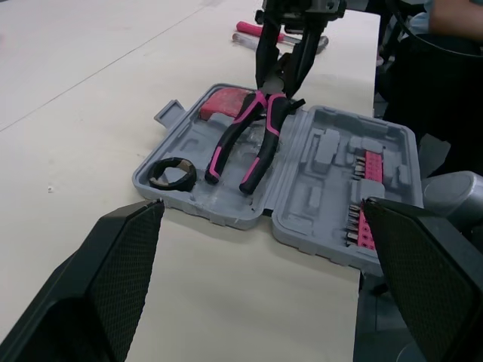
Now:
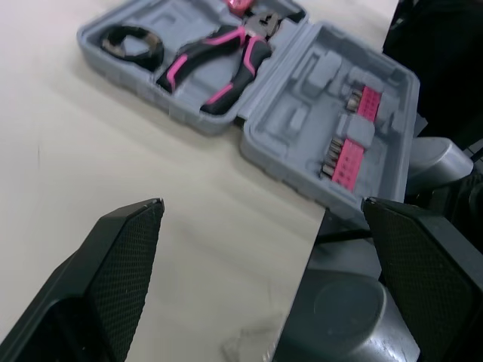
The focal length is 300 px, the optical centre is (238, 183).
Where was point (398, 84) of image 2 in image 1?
[396, 138]
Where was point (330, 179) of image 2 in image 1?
[356, 243]
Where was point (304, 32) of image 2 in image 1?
[302, 119]
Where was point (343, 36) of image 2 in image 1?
[335, 113]
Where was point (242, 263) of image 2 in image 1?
[299, 337]
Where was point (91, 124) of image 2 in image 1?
hidden
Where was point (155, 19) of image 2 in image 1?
[183, 145]
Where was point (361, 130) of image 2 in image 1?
[372, 192]
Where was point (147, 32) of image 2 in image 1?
[180, 159]
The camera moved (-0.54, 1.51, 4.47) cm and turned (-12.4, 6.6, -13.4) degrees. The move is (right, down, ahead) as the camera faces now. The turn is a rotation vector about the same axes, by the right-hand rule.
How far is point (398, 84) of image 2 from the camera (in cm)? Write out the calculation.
Match in image 1: (396, 138)
Lens distortion: small
Corrected for the turn = (396, 138) rotated by (12.4, -6.6, 13.4) degrees = (373, 108)
Shift in x = 373 − 398 = -25 px
Pixels from centre = 373 − 238 = 135 px
Depth = (focal length × move right − pixels from centre × move ahead) / shift = (300 × (-0.54) − 135 × 4.47) / (-25) = (-162 − 603.45) / (-25) = -765.45 / (-25) = 30.6 cm
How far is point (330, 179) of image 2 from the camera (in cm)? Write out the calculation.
Match in image 1: (356, 243)
Lens distortion: small
Corrected for the turn = (356, 243) rotated by (12.4, -6.6, 13.4) degrees = (307, 197)
Shift in x = 307 − 330 = -23 px
Pixels from centre = 307 − 238 = 69 px
Depth = (focal length × move right − pixels from centre × move ahead) / shift = (300 × (-0.54) − 69 × 4.47) / (-23) = (-162 − 308.43) / (-23) = -470.43 / (-23) = 20.5 cm
